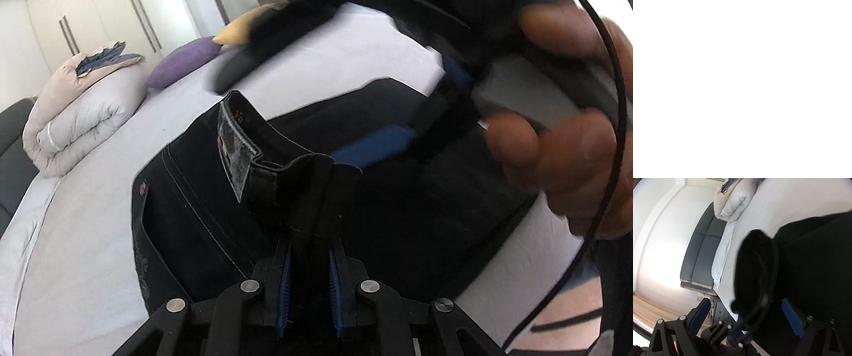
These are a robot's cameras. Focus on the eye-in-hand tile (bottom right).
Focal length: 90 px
**Question:** Quick check: how far is the dark headboard at pixel <703, 251> from point <742, 192>? Report lengths in m. Answer in a sentence.
**Answer:** They're about 1.27m apart.

**Question:** From the camera's viewpoint, is point <742, 192> closer in than point <675, 230>?
**Answer:** yep

**Question:** Camera distance of the dark headboard at pixel <703, 251>? Report lengths in m. Answer in a sentence.
**Answer:** I'd say 1.66m.

**Question:** What is the depth value of point <741, 209>? Report lengths in m. Tell me briefly.
**Answer:** Estimated at 0.96m.

**Question:** How far into the scene is point <695, 254>, counting from the camera? Report lengths in m. Answer in a sentence.
**Answer:** Its depth is about 1.58m.

**Question:** Find the depth of point <669, 237>. Report lengths in m. Tell me briefly.
**Answer:** Around 1.47m.

**Question:** i need the depth for point <700, 248>
Report lengths in m. Tell me briefly.
**Answer:** Maybe 1.66m.

**Question:** depth of point <718, 221>
Report lengths in m. Tell me briefly.
**Answer:** 1.81m from the camera.

